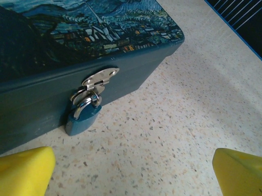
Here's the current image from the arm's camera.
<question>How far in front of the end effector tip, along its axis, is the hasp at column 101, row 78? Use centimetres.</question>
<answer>Approx. 1.1 cm.</answer>
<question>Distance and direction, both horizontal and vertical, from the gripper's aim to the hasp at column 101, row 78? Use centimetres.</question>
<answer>It needs 1.7 cm left and 4.4 cm up.</answer>
